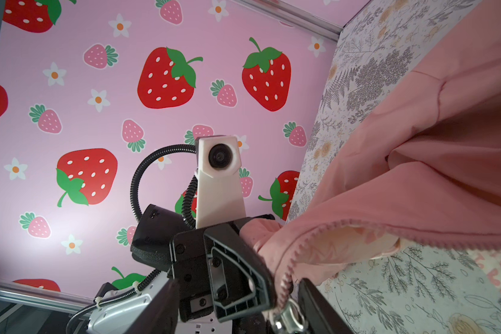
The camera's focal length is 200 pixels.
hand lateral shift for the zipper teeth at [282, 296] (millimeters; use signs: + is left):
-22
